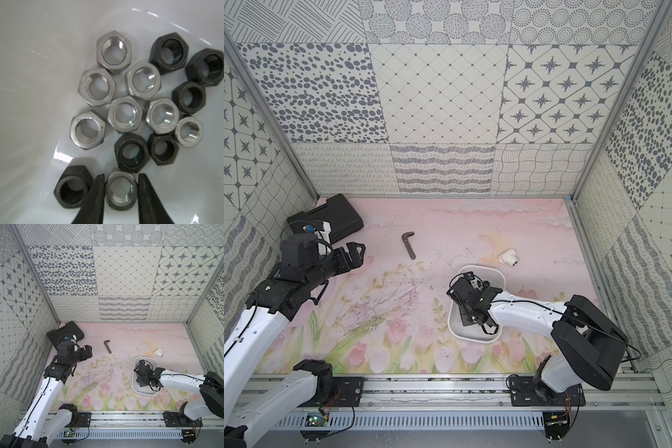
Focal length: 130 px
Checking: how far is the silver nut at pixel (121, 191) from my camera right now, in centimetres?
Approximately 10.1 centimetres.

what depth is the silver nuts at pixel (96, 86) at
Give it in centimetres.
Approximately 10.0 centimetres.

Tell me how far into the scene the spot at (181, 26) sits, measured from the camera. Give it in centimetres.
Approximately 9.7 centimetres.

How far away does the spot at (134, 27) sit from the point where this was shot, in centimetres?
Approximately 9.7 centimetres.

